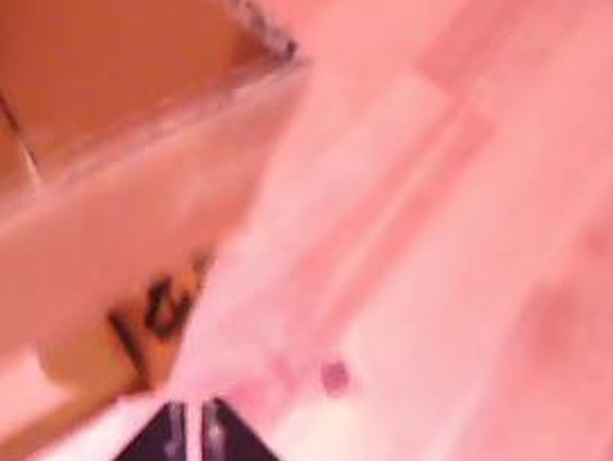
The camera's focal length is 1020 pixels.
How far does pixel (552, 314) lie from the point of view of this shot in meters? 0.415 m
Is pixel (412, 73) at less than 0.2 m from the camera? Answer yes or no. no
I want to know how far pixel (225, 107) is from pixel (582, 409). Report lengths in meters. 0.247 m
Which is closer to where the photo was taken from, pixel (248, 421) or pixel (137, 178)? pixel (137, 178)
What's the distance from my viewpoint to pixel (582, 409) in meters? 0.396 m
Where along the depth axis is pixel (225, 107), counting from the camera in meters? 0.195 m
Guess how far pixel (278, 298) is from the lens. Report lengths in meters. 0.383 m
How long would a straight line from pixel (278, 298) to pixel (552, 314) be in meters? 0.109 m
